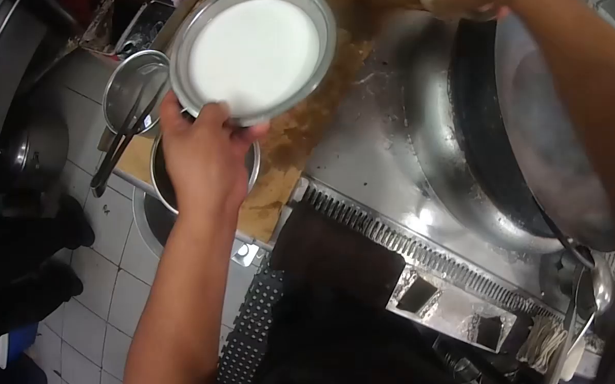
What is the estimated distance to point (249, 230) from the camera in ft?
1.464

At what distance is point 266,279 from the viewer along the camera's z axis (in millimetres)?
1210

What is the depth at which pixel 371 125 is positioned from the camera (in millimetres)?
502

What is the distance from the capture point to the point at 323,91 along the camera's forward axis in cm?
44.7

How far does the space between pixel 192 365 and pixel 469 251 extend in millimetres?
480

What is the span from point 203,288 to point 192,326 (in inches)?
1.39

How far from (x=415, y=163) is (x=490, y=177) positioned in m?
0.134

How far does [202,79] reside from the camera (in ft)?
1.005

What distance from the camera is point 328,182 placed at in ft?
1.664

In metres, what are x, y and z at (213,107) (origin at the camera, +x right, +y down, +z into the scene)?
(-0.084, -0.074, 0.262)

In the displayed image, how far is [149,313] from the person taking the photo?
0.783ft

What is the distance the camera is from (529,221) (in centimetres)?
40.6

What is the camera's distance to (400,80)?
499 millimetres

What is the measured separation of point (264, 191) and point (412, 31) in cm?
37.5

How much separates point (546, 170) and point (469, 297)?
26.2 centimetres

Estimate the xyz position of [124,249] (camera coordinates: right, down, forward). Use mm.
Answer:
(-797, 214, 1177)

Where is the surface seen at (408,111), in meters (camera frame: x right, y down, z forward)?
(0.165, -0.139, 0.504)
